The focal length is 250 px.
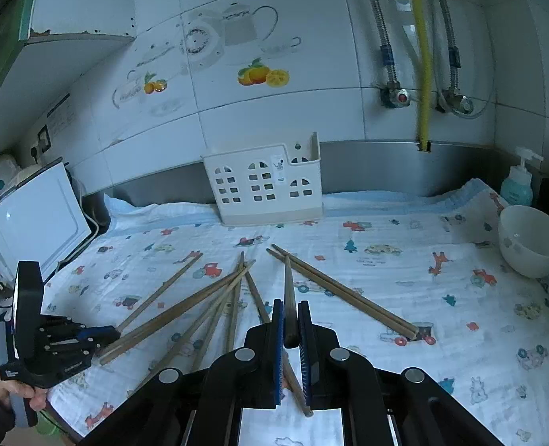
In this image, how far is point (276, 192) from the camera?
1.326 feet

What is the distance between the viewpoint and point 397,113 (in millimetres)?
402

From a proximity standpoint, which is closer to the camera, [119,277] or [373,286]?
[373,286]

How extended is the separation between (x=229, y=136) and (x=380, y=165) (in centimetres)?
31.1

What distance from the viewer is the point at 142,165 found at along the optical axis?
547 mm

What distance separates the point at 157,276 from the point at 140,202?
307 millimetres

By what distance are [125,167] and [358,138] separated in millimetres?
574

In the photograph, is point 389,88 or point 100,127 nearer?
point 389,88

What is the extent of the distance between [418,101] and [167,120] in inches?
20.81

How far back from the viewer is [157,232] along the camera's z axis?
1.632ft

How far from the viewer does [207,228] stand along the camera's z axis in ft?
1.528

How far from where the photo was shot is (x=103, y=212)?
24.60 inches

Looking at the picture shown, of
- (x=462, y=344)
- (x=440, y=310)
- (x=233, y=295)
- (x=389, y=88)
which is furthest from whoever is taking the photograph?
(x=389, y=88)

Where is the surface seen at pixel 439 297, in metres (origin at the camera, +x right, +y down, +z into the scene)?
(0.186, 0.080, 0.221)

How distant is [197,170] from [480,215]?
568mm

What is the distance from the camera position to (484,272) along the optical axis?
0.227m

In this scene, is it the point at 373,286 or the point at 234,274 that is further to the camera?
the point at 234,274

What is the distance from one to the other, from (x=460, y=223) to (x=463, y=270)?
4.99 inches

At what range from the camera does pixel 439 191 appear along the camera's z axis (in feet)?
1.424

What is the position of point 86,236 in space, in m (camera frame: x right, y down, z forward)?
(-0.562, 0.023, 0.569)

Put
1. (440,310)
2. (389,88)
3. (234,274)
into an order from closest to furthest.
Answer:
(440,310) → (234,274) → (389,88)

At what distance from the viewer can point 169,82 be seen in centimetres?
43.7

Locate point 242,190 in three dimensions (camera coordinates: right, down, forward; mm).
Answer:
(-54, -55, 411)
